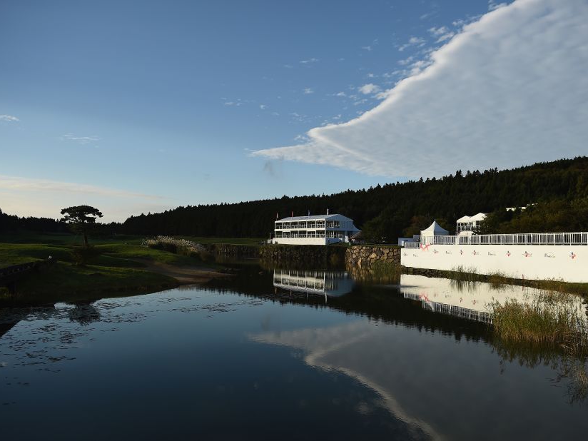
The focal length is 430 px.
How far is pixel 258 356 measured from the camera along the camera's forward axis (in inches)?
638

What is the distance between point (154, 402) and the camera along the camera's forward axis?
38.5 feet

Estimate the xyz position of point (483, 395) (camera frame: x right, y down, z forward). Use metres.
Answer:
(5.41, 5.00, 12.05)

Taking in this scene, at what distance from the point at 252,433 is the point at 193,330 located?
37.4ft

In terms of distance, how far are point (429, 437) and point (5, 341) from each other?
53.7 ft

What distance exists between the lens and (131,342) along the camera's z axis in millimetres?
18215

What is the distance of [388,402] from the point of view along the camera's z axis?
38.4 feet

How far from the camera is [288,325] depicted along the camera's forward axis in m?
22.2

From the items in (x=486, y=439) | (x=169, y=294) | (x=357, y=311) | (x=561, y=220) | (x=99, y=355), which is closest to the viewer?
(x=486, y=439)

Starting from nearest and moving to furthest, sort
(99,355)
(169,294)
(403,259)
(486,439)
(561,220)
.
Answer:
(486,439), (99,355), (169,294), (561,220), (403,259)

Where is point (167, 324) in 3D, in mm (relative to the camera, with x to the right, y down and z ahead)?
(-6385, 5250, 21751)

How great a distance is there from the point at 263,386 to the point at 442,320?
42.6 feet

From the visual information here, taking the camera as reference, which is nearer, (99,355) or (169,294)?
(99,355)

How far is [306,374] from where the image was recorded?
46.2ft

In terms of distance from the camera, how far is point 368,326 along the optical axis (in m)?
21.6

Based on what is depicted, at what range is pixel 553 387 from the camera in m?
12.5

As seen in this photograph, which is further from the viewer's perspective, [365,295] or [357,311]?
[365,295]

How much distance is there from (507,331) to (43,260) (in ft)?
108

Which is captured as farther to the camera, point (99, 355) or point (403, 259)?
point (403, 259)

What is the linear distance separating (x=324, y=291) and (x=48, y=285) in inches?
811

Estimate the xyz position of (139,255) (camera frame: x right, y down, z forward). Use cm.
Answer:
(-1731, 390, 4841)

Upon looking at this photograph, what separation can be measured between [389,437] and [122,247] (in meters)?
48.8

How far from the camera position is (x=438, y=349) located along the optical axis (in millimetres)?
17023
